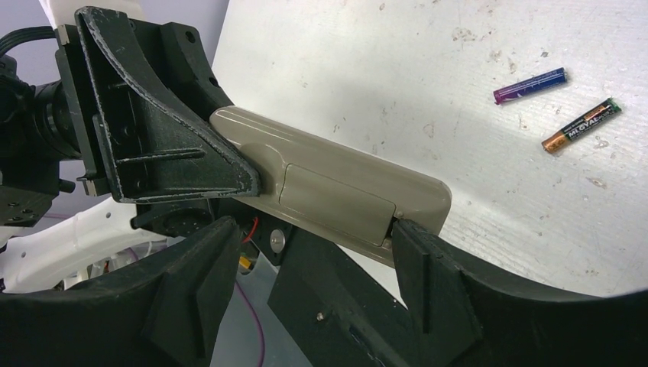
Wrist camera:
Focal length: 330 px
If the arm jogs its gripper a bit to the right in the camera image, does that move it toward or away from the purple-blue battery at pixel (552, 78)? Toward.
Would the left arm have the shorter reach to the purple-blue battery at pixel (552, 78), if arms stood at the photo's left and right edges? No.
